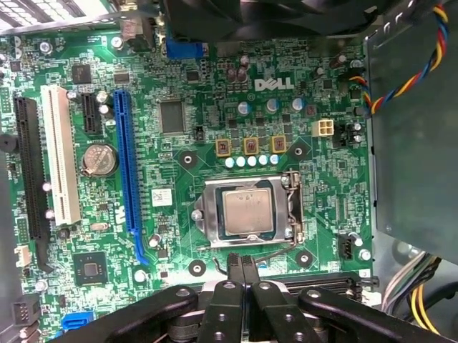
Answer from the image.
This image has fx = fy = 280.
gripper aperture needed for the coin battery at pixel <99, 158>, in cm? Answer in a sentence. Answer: The true width of the coin battery at pixel <99, 158> is 2.3 cm.
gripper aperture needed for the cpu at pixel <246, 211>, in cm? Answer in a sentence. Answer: The true width of the cpu at pixel <246, 211> is 3.2 cm.
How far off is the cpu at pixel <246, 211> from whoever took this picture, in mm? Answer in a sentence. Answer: The depth of the cpu at pixel <246, 211> is 188 mm.
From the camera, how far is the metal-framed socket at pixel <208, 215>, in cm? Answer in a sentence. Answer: The estimated depth of the metal-framed socket at pixel <208, 215> from the camera is 19.1 cm.
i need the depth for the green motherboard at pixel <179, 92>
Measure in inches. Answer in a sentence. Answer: Seen from the camera, the green motherboard at pixel <179, 92> lies at a depth of 7.4 in.
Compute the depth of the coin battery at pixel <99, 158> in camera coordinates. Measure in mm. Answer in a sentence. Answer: The depth of the coin battery at pixel <99, 158> is 182 mm.
